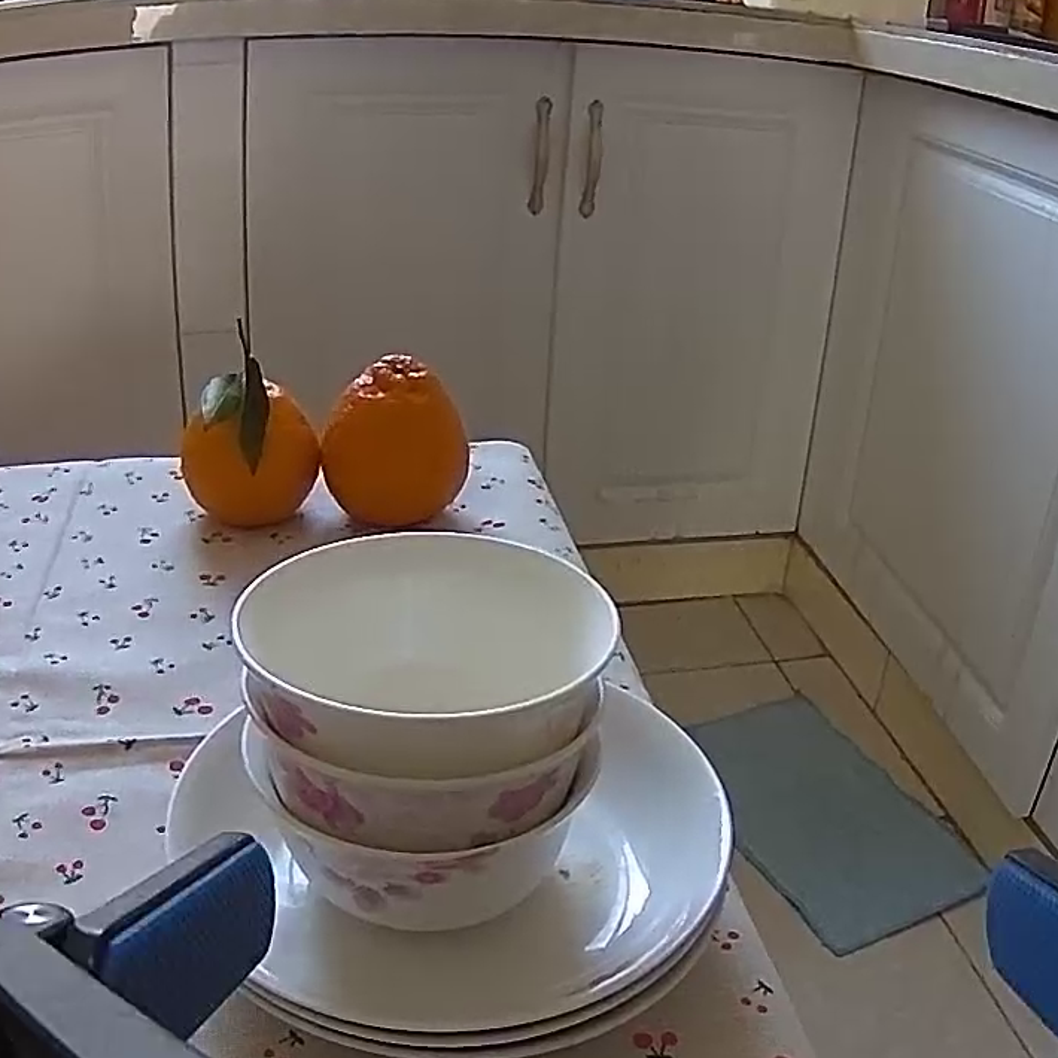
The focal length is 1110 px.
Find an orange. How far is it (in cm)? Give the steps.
Position in the image: (394, 437)
Edge pixels: (346, 389), (445, 509)
Size in pixels = √((445 − 346)² + (509 − 389)²) = 156 px
Actual size ≈ 8.4 cm
Depth = focal length × actual size ÷ size in pixels = 1110 × 8.4 ÷ 156 = 59.8 cm
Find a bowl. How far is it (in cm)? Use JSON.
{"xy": [428, 657], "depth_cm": 33.7}
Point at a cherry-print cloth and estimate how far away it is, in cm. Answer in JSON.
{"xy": [39, 678], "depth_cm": 44.8}
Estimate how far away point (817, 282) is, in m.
1.414
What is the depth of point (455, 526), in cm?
60.6
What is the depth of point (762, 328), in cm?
143.0
